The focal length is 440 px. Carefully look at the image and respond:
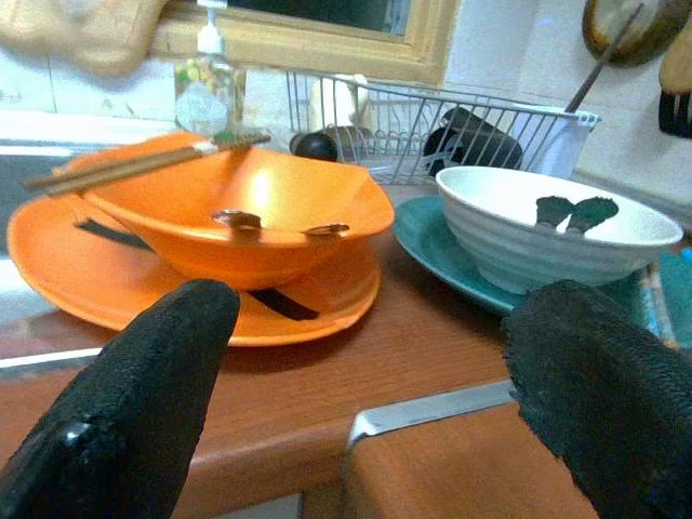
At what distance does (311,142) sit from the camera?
0.456 m

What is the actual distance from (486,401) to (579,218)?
0.111 metres

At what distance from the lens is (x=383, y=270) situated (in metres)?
0.319

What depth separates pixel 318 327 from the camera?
0.708ft

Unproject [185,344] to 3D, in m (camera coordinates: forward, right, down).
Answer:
(0.075, -0.028, 0.015)

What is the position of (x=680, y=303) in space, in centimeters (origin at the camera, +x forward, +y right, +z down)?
(28.4, 21.9, 3.1)

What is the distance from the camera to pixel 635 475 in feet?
0.208

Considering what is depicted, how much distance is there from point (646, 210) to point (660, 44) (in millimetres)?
420

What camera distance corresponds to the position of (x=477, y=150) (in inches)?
20.45

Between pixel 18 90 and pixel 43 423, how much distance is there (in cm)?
65.3

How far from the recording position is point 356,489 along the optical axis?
17.8cm

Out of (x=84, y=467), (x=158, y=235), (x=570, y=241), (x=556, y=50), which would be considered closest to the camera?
(x=84, y=467)

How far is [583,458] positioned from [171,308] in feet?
0.254

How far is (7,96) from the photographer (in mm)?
542

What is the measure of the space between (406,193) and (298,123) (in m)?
0.276

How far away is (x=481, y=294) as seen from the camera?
24.5 cm

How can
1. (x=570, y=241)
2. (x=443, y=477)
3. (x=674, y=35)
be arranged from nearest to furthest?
(x=443, y=477) < (x=570, y=241) < (x=674, y=35)

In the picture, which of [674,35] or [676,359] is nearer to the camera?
[676,359]

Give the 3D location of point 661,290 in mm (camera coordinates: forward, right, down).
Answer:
(257, 187, 21)

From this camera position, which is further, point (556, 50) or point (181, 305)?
point (556, 50)

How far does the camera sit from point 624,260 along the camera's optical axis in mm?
252

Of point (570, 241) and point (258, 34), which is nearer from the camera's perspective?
point (570, 241)

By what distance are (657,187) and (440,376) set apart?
561 millimetres
